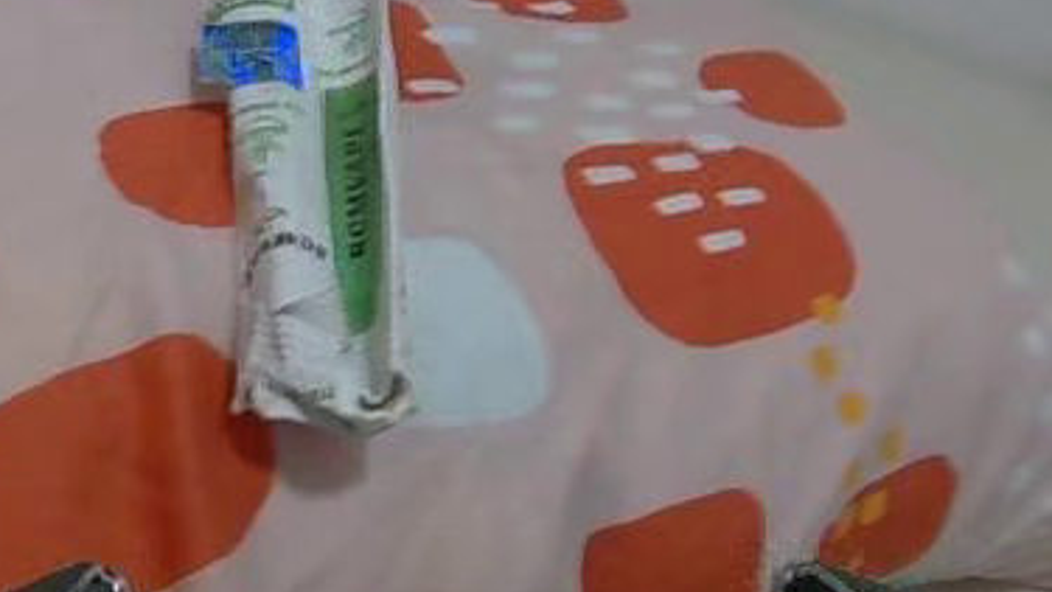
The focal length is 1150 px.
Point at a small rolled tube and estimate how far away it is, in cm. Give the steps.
Pixel: (309, 200)
Endpoints: (236, 201), (393, 185)
Span in the image = sqrt((393 - 236)**2 + (201 - 185)**2) = 158 px
Real span ~ 3.4 cm
Distance from the camera = focal length * real span / span in the image = 1150 * 3.4 / 158 = 24.7 cm
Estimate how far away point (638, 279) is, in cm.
29.1
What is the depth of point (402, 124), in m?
0.290
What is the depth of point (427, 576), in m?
0.244
